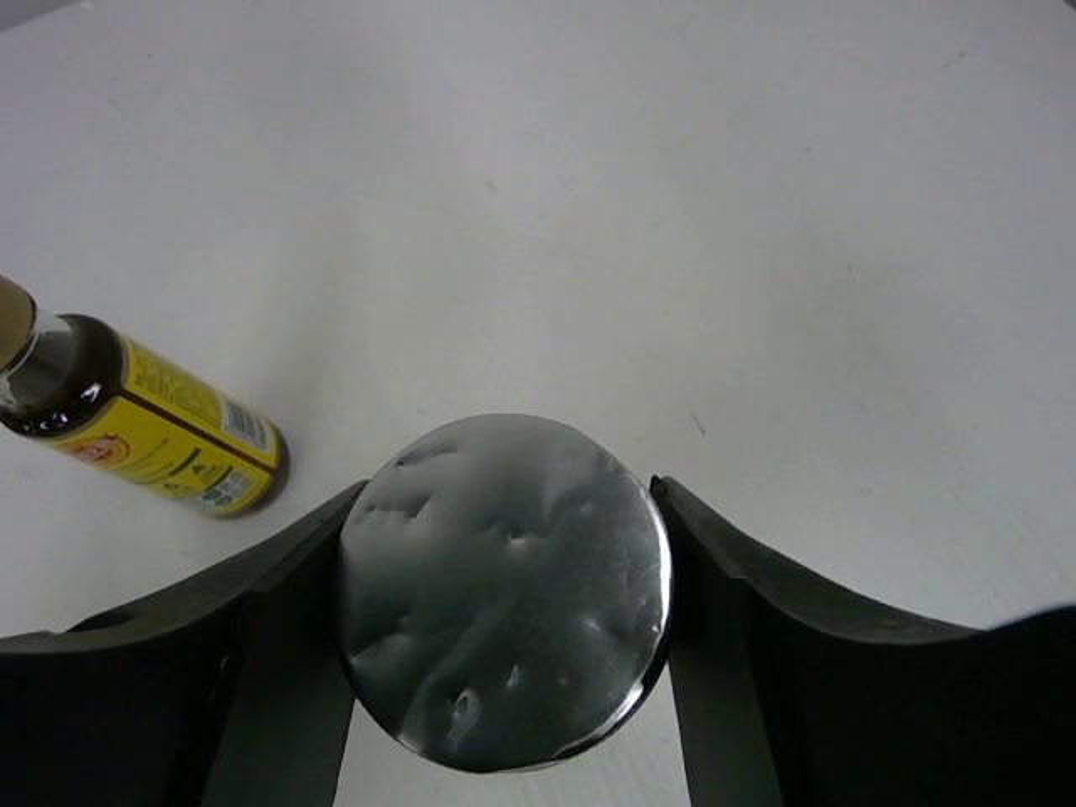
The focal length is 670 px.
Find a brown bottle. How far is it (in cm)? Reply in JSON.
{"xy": [84, 390], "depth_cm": 17.1}
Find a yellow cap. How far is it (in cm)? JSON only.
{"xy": [17, 303], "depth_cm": 15.2}
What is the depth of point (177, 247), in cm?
31.5
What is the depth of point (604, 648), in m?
0.10
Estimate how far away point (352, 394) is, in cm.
28.0
